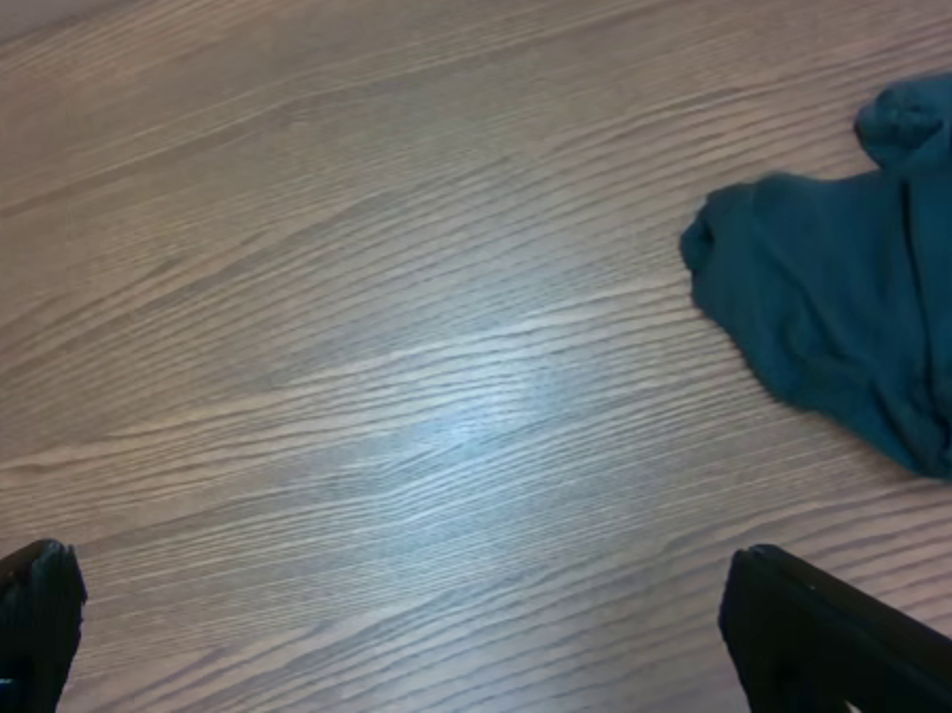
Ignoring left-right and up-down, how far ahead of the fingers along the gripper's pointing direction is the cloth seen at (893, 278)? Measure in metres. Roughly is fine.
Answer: Approx. 0.32 m.
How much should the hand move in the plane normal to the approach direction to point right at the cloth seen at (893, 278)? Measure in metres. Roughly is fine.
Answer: To center the cloth seen at (893, 278) on the tool axis, the gripper moves 0.30 m to the right and 0.08 m down.
